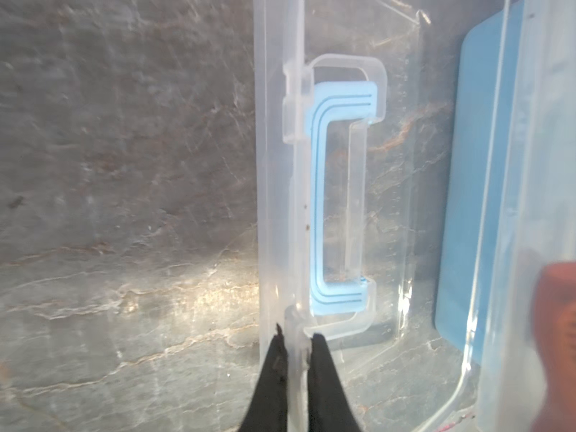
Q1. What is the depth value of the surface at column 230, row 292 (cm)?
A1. 15.7 centimetres.

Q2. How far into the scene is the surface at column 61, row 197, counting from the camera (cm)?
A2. 12.0 centimetres.

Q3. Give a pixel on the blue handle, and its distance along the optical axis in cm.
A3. column 320, row 194, 16.5 centimetres

